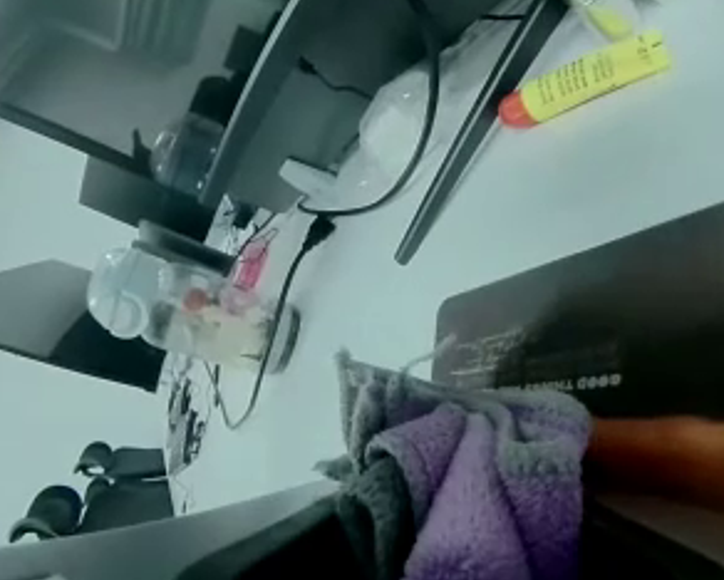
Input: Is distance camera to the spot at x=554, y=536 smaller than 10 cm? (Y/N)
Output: Y
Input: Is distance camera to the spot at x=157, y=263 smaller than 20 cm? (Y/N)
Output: N
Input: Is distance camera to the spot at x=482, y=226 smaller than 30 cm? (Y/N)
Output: Y
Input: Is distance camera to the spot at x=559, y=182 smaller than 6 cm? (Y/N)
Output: N
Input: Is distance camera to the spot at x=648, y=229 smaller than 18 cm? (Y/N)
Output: Y
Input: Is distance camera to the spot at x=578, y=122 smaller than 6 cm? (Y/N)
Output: N
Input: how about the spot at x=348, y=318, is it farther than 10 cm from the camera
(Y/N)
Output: Y
